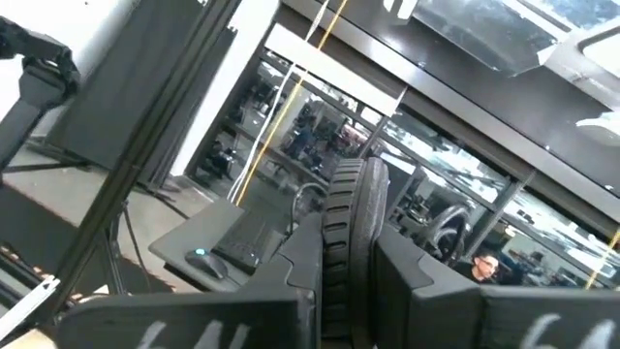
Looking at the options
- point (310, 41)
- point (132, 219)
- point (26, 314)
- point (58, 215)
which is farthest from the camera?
point (310, 41)

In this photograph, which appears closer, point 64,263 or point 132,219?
point 64,263

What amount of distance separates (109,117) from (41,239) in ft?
4.163

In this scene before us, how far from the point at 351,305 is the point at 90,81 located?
3.158 m

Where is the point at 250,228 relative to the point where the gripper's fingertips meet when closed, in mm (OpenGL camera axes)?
(-269, -191, -1140)

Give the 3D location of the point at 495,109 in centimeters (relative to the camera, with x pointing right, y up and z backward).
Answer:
(191.3, 70.7, -330.5)

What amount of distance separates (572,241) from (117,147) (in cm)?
476.4

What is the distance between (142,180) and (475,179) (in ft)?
11.357

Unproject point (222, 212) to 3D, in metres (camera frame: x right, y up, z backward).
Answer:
(-0.379, -0.151, -1.277)

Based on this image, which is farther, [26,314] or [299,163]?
[299,163]

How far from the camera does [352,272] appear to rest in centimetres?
8.4

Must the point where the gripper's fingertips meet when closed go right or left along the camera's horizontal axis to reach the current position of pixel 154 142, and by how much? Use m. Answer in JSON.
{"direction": "left", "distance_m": 0.280}

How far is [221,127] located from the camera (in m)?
3.615

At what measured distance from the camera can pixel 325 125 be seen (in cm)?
354.2

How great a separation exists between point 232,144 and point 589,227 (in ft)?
13.315

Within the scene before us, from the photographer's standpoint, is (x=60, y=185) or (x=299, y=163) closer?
(x=60, y=185)

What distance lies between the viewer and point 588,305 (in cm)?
3.5

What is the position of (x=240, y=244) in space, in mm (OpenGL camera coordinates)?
(-261, -241, -1095)

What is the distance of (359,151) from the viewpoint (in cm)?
353.5

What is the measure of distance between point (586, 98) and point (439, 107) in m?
1.481

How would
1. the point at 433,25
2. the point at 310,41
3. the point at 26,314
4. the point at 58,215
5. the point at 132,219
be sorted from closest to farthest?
the point at 26,314 → the point at 58,215 → the point at 132,219 → the point at 433,25 → the point at 310,41

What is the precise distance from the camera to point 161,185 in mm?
3160

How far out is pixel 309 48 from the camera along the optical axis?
11.429 feet

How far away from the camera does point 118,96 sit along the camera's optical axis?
2.681 metres

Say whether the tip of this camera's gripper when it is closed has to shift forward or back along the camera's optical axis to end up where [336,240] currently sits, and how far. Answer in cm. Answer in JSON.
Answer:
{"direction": "back", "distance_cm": 2.3}

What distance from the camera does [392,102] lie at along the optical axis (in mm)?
3460

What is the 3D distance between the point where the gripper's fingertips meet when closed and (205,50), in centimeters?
48.4
